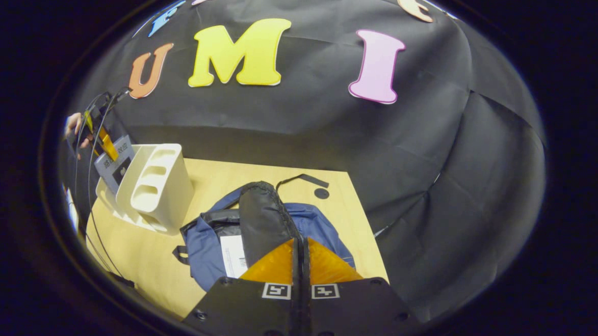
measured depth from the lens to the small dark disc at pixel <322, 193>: 59.6 cm.
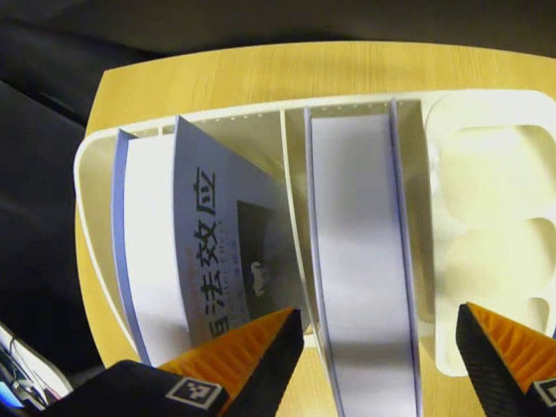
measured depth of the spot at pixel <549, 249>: 13.5 cm.
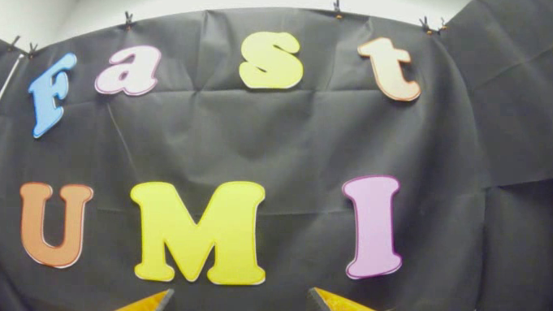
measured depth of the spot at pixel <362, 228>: 61.4 cm.
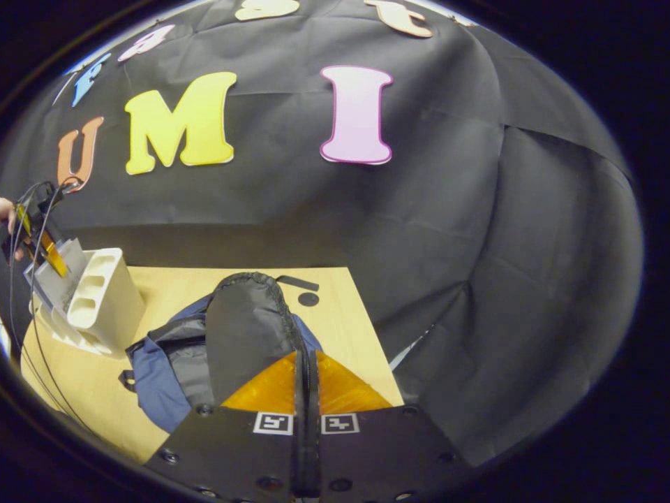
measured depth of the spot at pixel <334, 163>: 50.6 cm.
